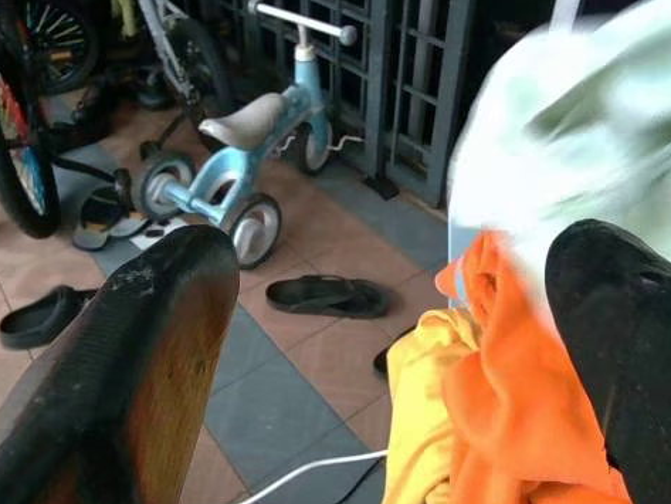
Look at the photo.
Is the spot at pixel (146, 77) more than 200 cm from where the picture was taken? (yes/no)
no
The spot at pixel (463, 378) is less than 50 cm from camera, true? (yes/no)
yes
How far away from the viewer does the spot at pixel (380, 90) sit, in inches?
46.7 in
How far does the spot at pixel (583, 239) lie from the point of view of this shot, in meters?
0.091 m
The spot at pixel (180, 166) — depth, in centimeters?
119.2 cm
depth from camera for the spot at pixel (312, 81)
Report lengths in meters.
1.204 m
